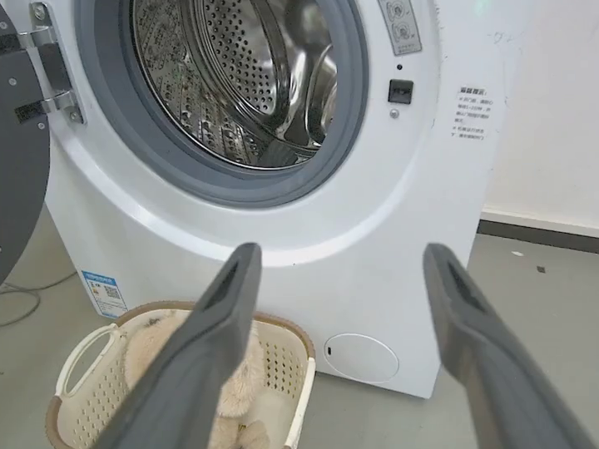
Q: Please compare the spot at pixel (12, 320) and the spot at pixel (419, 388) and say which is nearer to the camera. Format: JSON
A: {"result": "spot at pixel (419, 388)"}
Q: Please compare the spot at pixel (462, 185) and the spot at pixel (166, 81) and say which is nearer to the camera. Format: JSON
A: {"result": "spot at pixel (462, 185)"}
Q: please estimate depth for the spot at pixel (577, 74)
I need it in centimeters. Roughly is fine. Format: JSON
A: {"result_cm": 73}
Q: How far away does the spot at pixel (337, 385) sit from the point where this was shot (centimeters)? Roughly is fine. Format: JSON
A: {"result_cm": 67}
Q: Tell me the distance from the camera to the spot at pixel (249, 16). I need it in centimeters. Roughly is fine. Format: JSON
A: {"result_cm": 75}
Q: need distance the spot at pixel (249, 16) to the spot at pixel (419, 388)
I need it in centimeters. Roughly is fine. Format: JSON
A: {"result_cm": 70}
